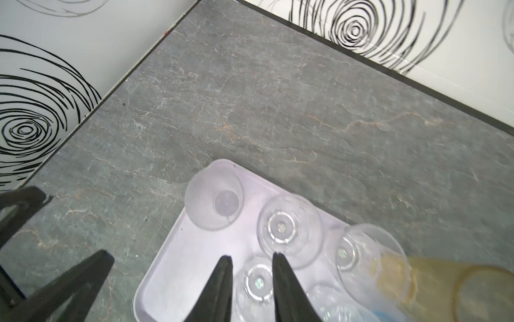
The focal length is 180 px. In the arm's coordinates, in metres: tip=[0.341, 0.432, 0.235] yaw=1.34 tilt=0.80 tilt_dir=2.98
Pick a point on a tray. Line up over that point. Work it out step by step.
Tray: at (166, 265)
Spot straight below the gripper: (258, 236)
Gap right in the picture ≈ -0.154 m
Gap up in the picture ≈ -0.040 m
Picture right, in the arm's axes = (cos(yaw), sin(yaw)) = (cos(1.34), sin(1.34)) = (0.229, 0.973)
Picture up, in the arm's axes = (-sin(yaw), cos(yaw)) = (-0.973, 0.229)
Move = gap right · picture right + gap up · picture up = -0.154 · (0.229, 0.973) + (-0.040) · (-0.973, 0.229) = (0.004, -0.159) m
Goal = tip + move = (0.341, 0.432) + (0.004, -0.159) = (0.345, 0.273) m
Length of the move = √(0.004² + (-0.159)²) = 0.159 m
Lined up before the move (within 0.02 m)? 0.159 ≥ 0.02, so no
